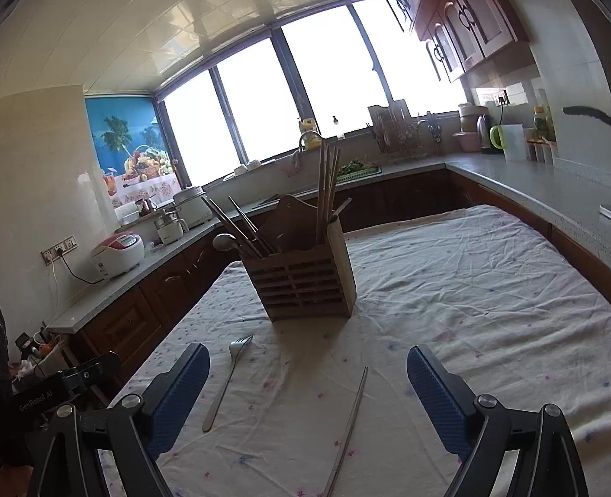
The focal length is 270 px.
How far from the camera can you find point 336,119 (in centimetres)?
178.3

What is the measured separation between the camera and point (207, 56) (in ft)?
6.051

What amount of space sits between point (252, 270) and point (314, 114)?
6.203 feet

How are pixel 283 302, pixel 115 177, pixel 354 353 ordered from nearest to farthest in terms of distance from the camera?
pixel 354 353
pixel 283 302
pixel 115 177

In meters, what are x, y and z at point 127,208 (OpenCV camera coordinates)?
(-1.293, -0.322, 1.625)

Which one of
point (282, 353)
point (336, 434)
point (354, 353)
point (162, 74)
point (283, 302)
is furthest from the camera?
point (162, 74)

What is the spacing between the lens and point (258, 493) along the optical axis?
0.510 feet

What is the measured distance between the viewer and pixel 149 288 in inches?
43.11

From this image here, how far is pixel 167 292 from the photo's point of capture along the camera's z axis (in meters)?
1.199

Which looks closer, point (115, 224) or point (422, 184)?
point (422, 184)

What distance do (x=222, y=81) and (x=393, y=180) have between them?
1819 mm

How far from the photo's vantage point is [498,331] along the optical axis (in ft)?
0.780

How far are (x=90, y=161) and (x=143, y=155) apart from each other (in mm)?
664

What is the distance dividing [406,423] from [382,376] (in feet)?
0.226

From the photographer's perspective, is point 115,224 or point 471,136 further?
point 115,224

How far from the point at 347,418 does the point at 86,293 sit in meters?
1.586

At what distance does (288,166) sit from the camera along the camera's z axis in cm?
194.2

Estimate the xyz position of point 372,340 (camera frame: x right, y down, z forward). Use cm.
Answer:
(8.4, 11.4, 31.3)

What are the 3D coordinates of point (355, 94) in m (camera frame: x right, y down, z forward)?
(0.383, -1.199, 1.792)

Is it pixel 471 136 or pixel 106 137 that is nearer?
pixel 471 136

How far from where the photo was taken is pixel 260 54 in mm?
1825

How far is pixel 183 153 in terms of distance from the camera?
2.328 meters

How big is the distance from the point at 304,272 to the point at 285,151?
6.427ft
